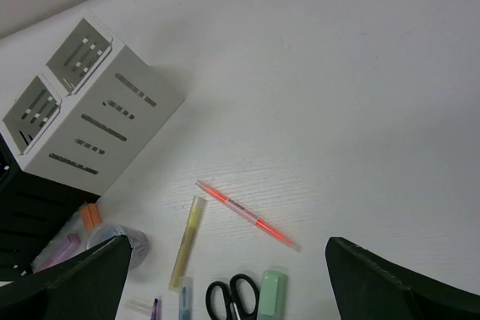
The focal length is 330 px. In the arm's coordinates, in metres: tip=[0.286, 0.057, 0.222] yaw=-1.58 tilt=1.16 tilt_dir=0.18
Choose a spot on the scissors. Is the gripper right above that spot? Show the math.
Scissors: at (233, 304)
Where the gripper would land: (314, 268)
Error right in the picture: about -0.089 m
Error up in the picture: about -0.037 m
Picture right, in the arm's axes = (cos(yaw), sin(yaw)) = (cos(-1.58), sin(-1.58)) = (-0.009, -1.000)
Picture up, in the arm's axes = (-sin(yaw), cos(yaw)) = (1.000, -0.009)
Move = error right * picture right + error up * picture up = -0.089 * (-0.009, -1.000) + (-0.037) * (1.000, -0.009) = (-0.036, 0.089) m
New position = tip + move = (0.286, 0.057) + (-0.036, 0.089) = (0.250, 0.146) m
Length of the move = sqrt((-0.036)^2 + 0.089^2) = 0.096 m
Lined up (within 0.02 m)? 0.096 >= 0.02, so no
